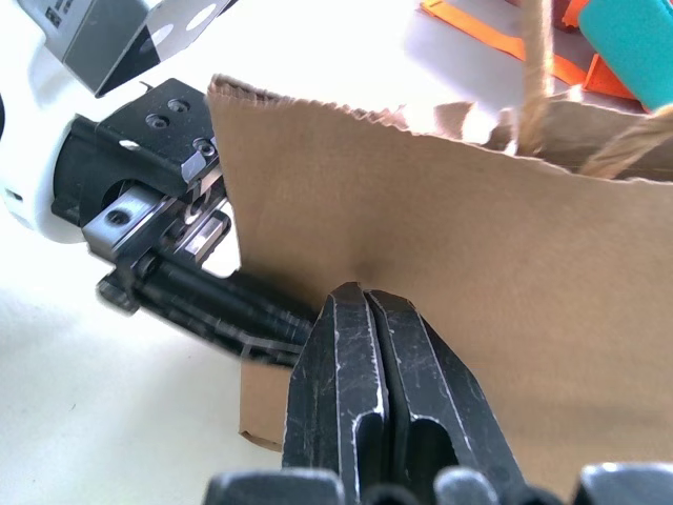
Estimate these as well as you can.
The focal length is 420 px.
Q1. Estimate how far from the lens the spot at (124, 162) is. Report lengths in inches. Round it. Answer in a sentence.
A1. Relative to the camera, the spot at (124, 162) sits at a depth of 5 inches.

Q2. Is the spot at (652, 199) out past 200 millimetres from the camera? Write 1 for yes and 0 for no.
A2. 0

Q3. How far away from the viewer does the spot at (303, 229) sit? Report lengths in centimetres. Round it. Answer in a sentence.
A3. Looking through the camera, the spot at (303, 229) is about 10 centimetres away.

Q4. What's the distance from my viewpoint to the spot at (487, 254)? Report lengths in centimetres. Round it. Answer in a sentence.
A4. The spot at (487, 254) lies at roughly 9 centimetres from the camera.

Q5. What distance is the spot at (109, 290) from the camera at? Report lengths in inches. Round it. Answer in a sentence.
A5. The distance from the camera to the spot at (109, 290) is 5 inches.

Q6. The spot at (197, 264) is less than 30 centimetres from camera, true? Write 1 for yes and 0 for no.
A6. 1

